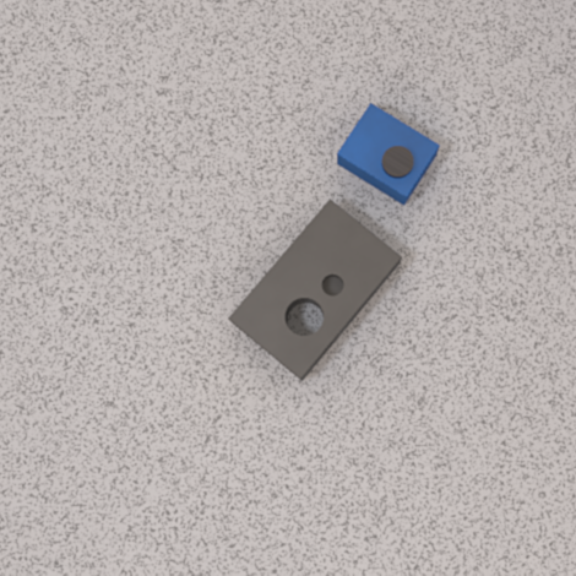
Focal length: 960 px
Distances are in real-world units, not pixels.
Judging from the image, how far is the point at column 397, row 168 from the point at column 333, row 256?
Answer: 0.095 m
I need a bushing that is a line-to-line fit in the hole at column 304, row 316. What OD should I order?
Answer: 0.033 m
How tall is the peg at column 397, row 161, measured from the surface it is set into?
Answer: 0.006 m
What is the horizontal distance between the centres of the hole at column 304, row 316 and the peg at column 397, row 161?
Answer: 0.159 m
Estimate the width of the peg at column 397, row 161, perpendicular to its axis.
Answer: 0.028 m
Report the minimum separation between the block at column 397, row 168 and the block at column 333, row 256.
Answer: 0.038 m
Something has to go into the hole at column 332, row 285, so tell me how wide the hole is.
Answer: 0.019 m
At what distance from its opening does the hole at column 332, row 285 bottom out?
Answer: 0.014 m
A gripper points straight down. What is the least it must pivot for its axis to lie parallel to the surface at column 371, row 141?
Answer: 90°
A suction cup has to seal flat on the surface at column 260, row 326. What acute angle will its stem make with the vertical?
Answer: 0°
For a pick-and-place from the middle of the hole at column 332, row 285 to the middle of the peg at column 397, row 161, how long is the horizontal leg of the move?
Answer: 0.123 m
